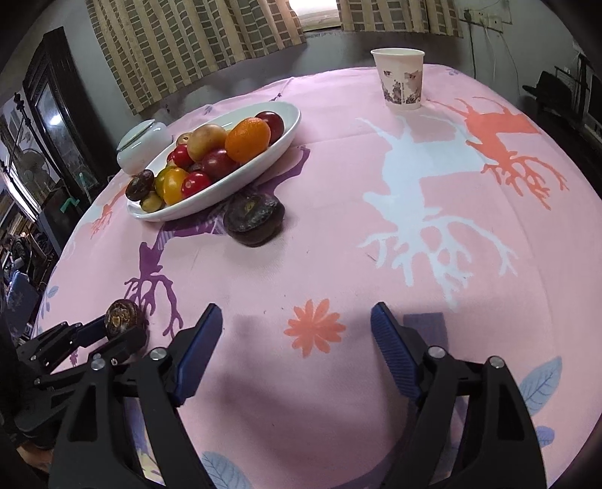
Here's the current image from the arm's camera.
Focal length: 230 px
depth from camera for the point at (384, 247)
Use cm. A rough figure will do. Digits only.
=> 14
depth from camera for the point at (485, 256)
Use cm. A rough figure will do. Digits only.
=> 11
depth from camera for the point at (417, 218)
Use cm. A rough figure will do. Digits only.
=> 14
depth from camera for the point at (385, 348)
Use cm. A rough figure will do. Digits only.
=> 9
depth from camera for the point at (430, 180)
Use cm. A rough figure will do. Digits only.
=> 16
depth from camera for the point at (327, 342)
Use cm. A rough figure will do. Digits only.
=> 12
